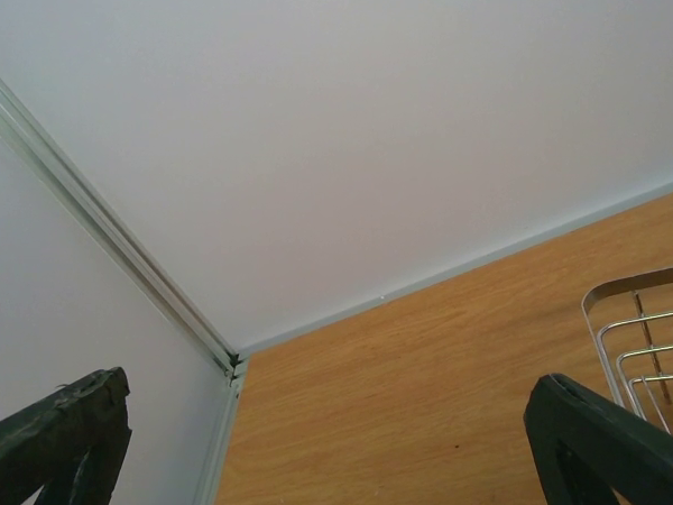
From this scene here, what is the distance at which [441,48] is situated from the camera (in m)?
0.45

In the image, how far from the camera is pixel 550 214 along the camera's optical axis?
21.78 inches

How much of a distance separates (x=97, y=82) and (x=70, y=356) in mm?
295

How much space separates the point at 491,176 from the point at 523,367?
22.6 centimetres

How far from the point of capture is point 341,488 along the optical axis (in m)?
0.41

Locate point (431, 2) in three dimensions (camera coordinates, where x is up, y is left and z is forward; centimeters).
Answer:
(24.4, -9.3, 42.3)

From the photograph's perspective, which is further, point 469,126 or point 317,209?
point 317,209

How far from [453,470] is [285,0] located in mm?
458

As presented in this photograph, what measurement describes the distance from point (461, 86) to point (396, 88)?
0.228 feet

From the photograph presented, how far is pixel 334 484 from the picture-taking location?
417 mm

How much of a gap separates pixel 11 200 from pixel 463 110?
1.630 ft

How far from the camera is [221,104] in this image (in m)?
0.48

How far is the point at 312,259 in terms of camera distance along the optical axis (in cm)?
59.6

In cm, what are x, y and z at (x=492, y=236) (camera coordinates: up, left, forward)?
(2.1, -20.2, 57.2)

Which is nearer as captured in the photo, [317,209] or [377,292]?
[317,209]

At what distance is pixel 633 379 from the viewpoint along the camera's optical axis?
0.35 metres

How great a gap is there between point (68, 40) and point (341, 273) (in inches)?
16.32

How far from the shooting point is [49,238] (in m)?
0.48

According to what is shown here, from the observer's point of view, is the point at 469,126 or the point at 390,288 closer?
the point at 469,126

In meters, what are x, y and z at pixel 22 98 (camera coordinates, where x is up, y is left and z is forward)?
(0.174, 0.353, 0.476)

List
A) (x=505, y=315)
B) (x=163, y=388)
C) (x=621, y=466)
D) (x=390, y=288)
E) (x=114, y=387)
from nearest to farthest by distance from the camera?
(x=621, y=466) → (x=114, y=387) → (x=505, y=315) → (x=163, y=388) → (x=390, y=288)

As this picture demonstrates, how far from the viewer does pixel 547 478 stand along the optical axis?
0.289ft

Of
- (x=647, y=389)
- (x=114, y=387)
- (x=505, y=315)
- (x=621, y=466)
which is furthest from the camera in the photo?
(x=505, y=315)
